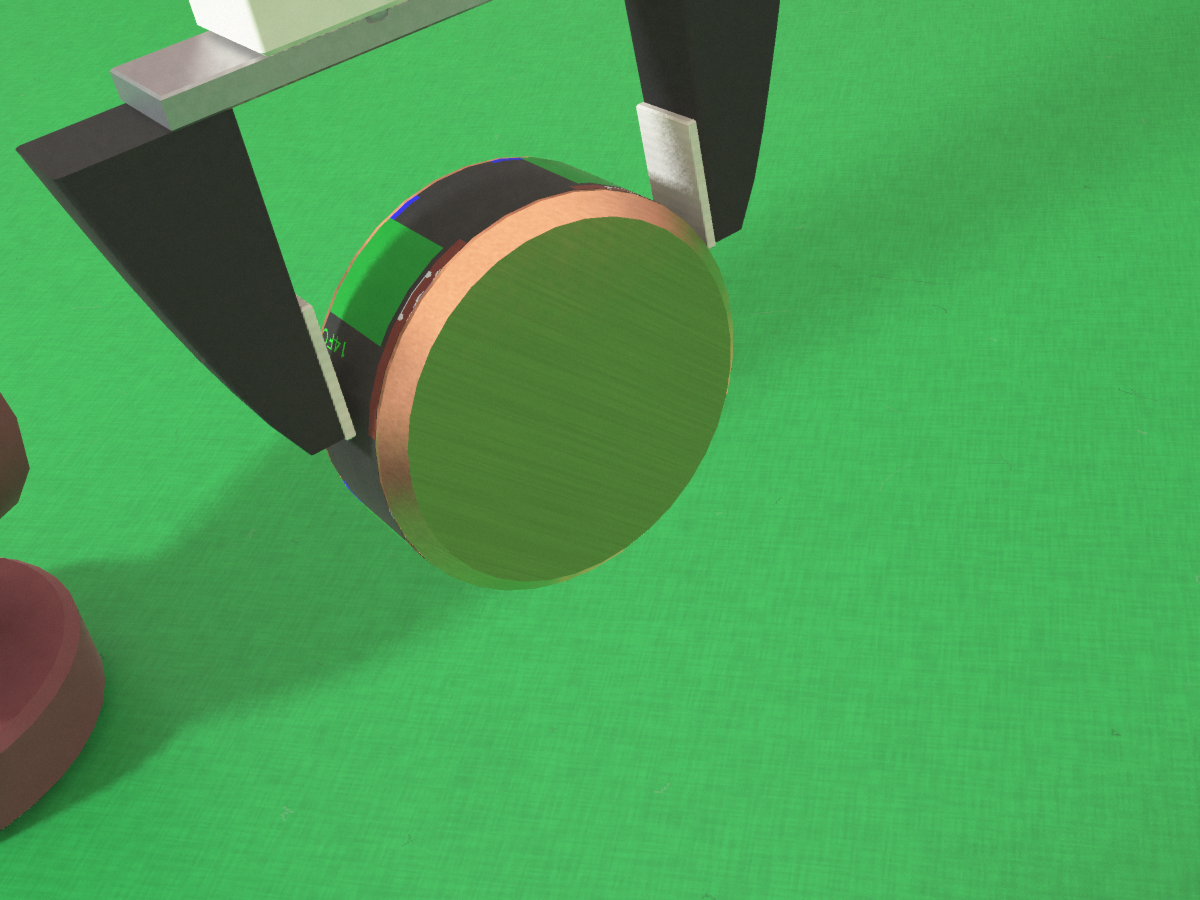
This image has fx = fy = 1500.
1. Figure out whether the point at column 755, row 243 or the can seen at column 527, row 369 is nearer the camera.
The can seen at column 527, row 369
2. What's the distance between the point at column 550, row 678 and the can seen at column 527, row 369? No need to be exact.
26 cm
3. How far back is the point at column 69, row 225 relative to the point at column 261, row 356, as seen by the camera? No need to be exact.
62 cm
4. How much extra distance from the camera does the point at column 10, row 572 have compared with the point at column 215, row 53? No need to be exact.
32 cm
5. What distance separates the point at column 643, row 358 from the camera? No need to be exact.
30 cm
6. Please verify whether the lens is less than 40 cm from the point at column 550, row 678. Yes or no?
No
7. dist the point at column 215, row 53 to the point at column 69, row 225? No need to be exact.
68 cm
